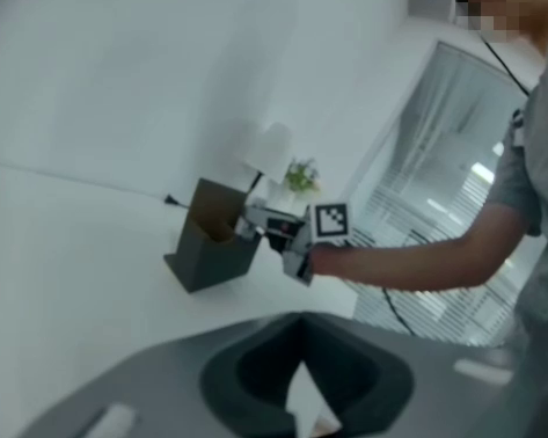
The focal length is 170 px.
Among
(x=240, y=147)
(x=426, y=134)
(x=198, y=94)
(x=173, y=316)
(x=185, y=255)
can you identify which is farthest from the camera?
(x=426, y=134)

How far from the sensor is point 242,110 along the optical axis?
20.38 inches

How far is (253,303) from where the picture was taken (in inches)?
12.71

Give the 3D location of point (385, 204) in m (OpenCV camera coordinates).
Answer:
(0.529, -0.074, 0.731)

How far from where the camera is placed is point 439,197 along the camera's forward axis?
0.600 m

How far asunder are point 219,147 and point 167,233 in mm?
320

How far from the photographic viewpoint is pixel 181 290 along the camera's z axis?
259 mm

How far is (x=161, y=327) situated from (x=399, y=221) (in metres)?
0.895

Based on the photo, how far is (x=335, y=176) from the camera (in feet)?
2.608

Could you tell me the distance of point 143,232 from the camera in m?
0.318

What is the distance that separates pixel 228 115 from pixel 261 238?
396 mm

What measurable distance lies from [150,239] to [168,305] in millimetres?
156

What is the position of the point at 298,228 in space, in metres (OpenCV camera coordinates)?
(0.040, 0.016, 0.286)

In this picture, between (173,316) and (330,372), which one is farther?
(173,316)

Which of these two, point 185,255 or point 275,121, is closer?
point 185,255

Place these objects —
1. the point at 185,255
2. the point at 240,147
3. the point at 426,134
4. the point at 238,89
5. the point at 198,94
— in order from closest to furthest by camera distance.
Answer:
1. the point at 185,255
2. the point at 198,94
3. the point at 238,89
4. the point at 240,147
5. the point at 426,134

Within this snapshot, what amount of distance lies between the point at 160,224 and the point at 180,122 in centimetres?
26.7

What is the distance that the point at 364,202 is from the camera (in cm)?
78.2

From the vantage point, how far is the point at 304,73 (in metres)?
0.566

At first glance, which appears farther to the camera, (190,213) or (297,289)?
(297,289)

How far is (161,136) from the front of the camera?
401mm

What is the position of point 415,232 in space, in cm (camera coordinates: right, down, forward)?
(65.1, 5.9, 65.1)

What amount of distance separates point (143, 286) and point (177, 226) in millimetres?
217
